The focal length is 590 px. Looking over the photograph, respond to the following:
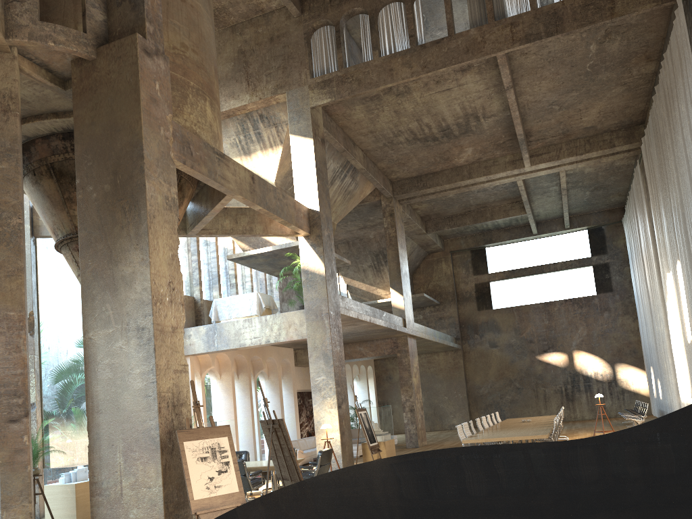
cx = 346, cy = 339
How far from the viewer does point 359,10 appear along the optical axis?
1406cm

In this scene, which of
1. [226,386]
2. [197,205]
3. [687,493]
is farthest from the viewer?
[226,386]

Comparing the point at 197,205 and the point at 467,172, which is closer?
the point at 197,205

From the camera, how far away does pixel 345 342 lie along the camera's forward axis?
68.6 feet

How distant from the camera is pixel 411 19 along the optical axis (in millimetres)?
13432

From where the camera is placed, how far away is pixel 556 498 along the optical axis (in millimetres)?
889

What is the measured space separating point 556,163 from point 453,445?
32.3 ft

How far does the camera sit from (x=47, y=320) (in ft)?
166

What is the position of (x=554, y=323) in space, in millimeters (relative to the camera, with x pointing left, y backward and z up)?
(-9747, -27767, 769)

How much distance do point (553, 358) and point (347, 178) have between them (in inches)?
560

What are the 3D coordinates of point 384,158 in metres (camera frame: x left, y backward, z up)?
(-1.22, -19.00, 5.80)

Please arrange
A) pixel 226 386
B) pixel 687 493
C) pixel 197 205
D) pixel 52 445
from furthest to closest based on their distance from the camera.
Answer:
pixel 52 445
pixel 226 386
pixel 197 205
pixel 687 493

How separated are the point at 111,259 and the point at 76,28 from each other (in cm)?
447

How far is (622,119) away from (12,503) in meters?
18.4

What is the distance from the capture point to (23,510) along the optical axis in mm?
6745

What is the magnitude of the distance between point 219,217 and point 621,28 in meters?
9.89

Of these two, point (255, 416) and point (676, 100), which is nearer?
point (676, 100)

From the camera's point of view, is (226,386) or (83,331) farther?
(226,386)

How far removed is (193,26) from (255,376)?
1109 centimetres

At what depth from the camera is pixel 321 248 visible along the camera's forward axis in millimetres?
13864

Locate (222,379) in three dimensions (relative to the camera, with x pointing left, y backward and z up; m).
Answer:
(3.63, -17.48, -1.17)

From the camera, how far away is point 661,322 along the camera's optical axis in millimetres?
18915

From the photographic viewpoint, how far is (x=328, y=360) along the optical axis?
13595mm
